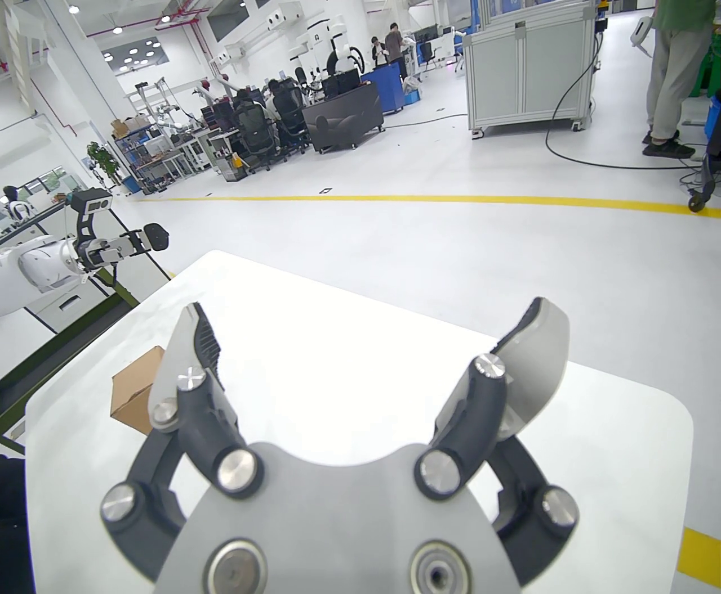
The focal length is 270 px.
Operator: Which is nearer in depth, pixel (564, 34) or pixel (308, 404)? Format: JSON
Robot: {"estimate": "pixel (308, 404)"}
Operator: depth check: pixel (506, 448) vs pixel (607, 240), which is farther
Format: JSON
Robot: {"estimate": "pixel (607, 240)"}
Operator: Pixel (506, 448) to pixel (347, 437), how far (centimetres)? Format: JSON
Robot: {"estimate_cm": 27.2}
Operator: Checking: how far is pixel (594, 158) from pixel (308, 404) (centimetres)? Format: JSON
Robot: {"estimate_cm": 253.0}
Operator: Between pixel (347, 437) and pixel (594, 158), which is at greater depth? Format: JSON
Robot: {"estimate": "pixel (594, 158)"}
Operator: depth from camera for pixel (620, 325)
(Unit: centimetres) Format: JSON
Robot: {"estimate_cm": 89.7}
